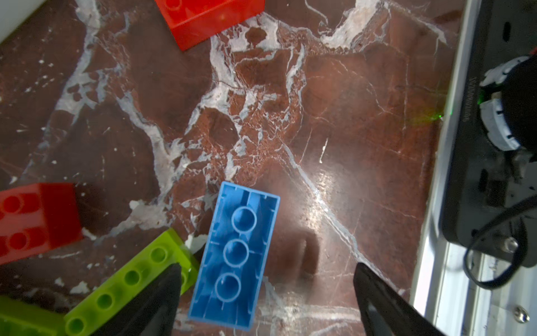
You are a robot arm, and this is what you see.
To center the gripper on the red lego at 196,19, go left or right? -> left
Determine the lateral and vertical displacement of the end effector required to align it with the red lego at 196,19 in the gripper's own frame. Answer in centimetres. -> 3.9 cm to the left; 11.0 cm up
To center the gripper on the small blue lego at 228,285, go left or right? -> left
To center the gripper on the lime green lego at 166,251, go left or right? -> left
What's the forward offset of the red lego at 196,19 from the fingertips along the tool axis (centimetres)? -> 7.3 cm
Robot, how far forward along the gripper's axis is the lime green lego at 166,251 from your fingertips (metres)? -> 0.012 m
